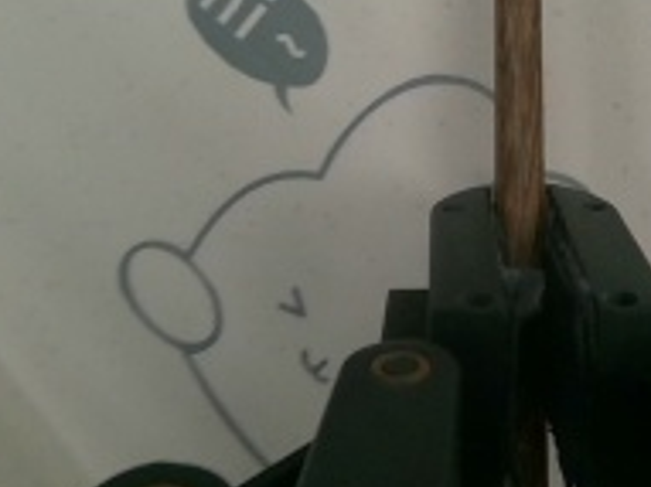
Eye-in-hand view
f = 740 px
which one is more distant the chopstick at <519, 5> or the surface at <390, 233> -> The surface at <390, 233>.
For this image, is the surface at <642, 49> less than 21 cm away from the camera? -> Yes.
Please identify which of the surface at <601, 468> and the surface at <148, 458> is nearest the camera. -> The surface at <601, 468>.
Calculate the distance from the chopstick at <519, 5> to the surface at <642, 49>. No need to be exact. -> About 3 cm.
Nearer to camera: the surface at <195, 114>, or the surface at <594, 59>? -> The surface at <594, 59>.
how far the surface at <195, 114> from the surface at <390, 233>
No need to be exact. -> About 4 cm.
